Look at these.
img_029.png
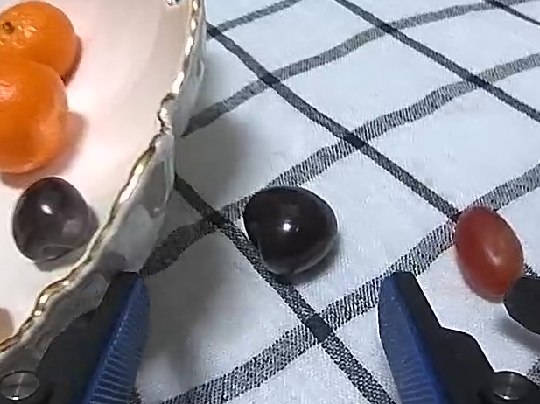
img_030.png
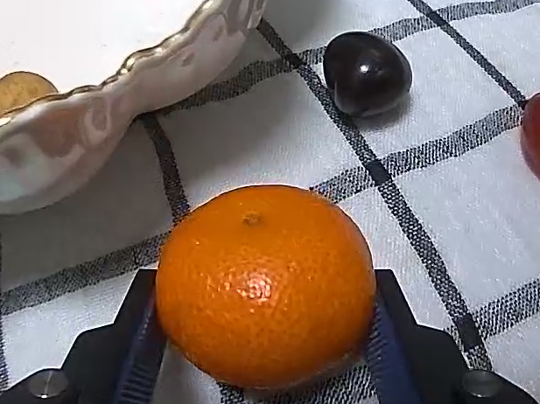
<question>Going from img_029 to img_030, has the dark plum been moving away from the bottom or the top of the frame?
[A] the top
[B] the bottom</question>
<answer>B</answer>
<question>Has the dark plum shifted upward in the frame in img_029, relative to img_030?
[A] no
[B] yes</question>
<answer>A</answer>
